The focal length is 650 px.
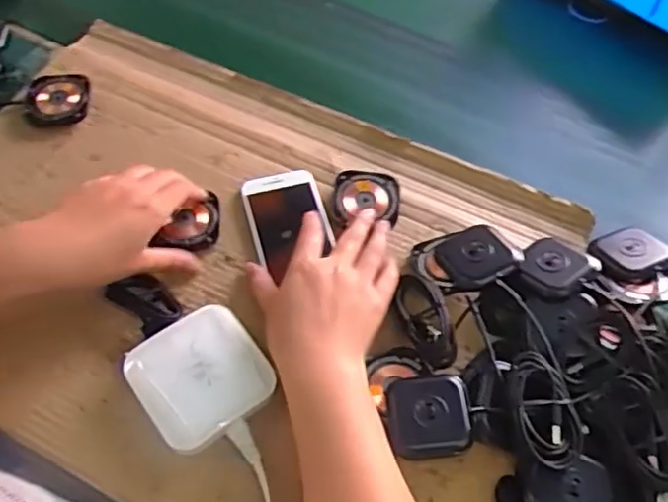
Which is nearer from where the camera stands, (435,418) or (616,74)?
(435,418)

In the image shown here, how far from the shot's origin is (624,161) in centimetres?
66.5

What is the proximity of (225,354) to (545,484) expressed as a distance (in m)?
0.240

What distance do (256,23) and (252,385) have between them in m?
0.443

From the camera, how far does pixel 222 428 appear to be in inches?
18.17

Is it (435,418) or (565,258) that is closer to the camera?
(435,418)

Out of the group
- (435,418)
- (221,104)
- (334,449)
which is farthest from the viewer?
(221,104)

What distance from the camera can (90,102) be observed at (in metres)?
0.624

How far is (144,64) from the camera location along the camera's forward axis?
0.666 metres

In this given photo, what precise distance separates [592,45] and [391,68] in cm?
25.4

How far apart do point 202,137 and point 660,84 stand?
0.533 meters

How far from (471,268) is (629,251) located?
0.474ft

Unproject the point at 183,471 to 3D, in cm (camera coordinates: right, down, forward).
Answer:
(-10.7, 15.7, 45.8)

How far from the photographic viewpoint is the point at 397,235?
0.570m

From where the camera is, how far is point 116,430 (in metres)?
0.474

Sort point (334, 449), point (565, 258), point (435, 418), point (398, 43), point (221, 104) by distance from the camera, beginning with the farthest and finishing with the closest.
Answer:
1. point (398, 43)
2. point (221, 104)
3. point (565, 258)
4. point (435, 418)
5. point (334, 449)

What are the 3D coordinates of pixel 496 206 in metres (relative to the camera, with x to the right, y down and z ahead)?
(0.148, -0.041, 0.589)

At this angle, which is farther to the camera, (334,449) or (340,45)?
(340,45)

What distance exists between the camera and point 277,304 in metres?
0.483

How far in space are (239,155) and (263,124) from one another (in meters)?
0.046

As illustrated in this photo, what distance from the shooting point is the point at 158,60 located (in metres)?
0.670

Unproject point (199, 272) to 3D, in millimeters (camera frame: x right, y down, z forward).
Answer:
(-112, 18, 537)

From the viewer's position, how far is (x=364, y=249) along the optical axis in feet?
1.693
